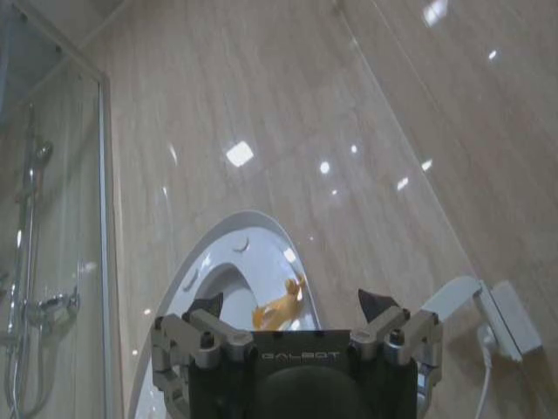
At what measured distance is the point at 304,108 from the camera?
0.946 m

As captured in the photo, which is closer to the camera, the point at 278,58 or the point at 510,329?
the point at 510,329

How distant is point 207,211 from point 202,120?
32.3 centimetres

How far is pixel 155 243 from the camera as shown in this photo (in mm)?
1040

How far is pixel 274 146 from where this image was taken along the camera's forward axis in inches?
37.38

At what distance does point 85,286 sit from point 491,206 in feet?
4.121

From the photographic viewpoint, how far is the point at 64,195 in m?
1.090

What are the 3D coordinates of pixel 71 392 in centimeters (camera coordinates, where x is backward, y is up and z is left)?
(-87.8, -41.7, 66.4)

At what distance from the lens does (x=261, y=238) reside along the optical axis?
0.547m

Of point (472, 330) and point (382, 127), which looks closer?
point (472, 330)

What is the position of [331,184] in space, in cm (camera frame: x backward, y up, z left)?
(-81.6, 6.6, -14.3)

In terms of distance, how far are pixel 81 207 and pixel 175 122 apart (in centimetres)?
45.2

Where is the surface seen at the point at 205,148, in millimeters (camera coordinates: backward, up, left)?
(-1083, 191, 295)

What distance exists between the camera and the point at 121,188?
1217mm

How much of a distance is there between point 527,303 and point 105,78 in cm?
181.1

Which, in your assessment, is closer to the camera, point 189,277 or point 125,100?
point 189,277

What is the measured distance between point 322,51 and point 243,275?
0.722 meters

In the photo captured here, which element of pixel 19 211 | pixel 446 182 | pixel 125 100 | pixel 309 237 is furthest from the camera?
pixel 125 100

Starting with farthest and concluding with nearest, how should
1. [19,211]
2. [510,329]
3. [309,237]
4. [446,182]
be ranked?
[19,211], [309,237], [446,182], [510,329]

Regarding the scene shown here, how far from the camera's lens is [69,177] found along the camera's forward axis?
1128 mm

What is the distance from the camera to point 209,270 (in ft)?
1.906

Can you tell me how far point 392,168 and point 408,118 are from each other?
113 mm

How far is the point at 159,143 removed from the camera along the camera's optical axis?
1.200 m
